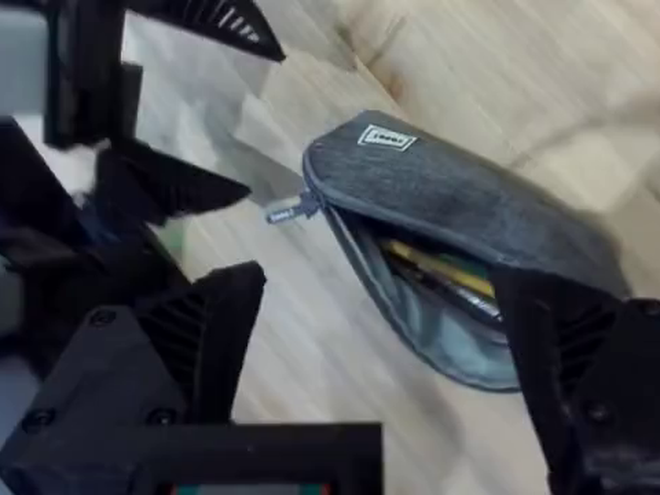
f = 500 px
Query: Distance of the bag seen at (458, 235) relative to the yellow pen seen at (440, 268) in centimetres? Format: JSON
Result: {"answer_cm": 5.8}
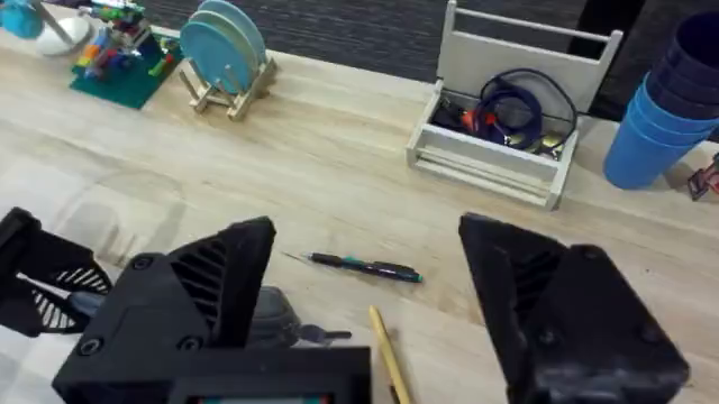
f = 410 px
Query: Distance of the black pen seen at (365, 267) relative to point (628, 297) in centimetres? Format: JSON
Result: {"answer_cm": 36.4}
